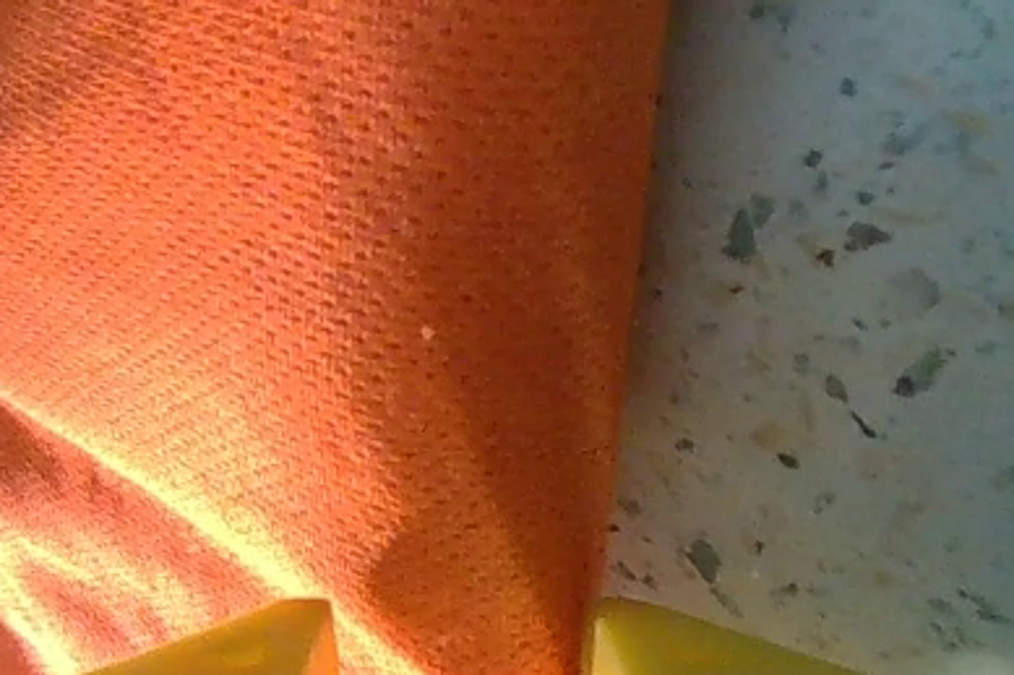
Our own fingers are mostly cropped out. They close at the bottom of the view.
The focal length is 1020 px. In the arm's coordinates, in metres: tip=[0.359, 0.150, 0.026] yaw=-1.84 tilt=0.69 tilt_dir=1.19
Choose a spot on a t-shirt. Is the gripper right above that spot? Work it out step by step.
T-shirt: at (256, 105)
Where the gripper would land: (471, 637)
Offset right in the image ≈ -0.022 m
Offset up in the image ≈ 0.047 m
Image right, in the arm's axes = (cos(yaw), sin(yaw)) = (cos(-1.84), sin(-1.84)) = (-0.266, -0.964)
Image up, in the arm's axes = (-sin(yaw), cos(yaw)) = (0.964, -0.266)
Move = offset right × image right + offset up × image up = -0.022 × (-0.266, -0.964) + 0.047 × (0.964, -0.266) = (0.051, 0.009) m
New position = tip + move = (0.359, 0.150) + (0.051, 0.009) = (0.410, 0.159) m
Length of the move = √(0.051² + 0.009²) = 0.052 m
Lined up (within 0.02 m)? 0.052 ≥ 0.02, so no
